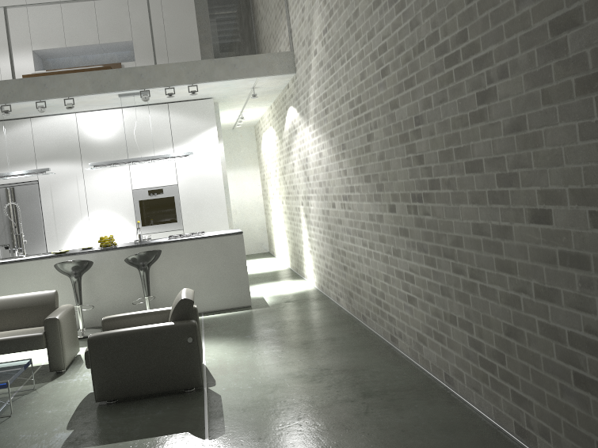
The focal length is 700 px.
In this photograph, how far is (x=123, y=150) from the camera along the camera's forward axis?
34.8 feet

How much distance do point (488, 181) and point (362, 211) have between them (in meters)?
2.96

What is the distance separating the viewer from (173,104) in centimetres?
1069

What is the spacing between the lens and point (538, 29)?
118 inches

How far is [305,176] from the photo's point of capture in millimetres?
9813

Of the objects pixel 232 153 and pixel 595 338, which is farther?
pixel 232 153

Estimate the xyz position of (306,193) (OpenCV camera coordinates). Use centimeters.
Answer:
(10, -43, 994)

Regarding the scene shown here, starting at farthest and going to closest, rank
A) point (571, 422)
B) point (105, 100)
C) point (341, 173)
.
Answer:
1. point (105, 100)
2. point (341, 173)
3. point (571, 422)

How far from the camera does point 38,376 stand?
651cm

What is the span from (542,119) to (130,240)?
846 cm

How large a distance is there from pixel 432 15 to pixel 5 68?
10.3m

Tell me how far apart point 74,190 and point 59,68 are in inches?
151

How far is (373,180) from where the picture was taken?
610cm

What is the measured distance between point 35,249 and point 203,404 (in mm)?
6366

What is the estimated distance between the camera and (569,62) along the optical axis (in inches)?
110

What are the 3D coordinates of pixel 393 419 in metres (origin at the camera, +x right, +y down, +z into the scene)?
(0.57, 1.18, 4.32)

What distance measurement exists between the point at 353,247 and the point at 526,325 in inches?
149

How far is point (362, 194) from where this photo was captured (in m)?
6.57

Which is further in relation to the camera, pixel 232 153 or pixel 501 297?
pixel 232 153

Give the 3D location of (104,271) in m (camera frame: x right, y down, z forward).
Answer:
(-2.46, 0.60, 8.79)

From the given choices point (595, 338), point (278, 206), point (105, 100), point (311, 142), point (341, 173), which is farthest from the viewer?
point (278, 206)

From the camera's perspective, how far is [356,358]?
5.86 meters
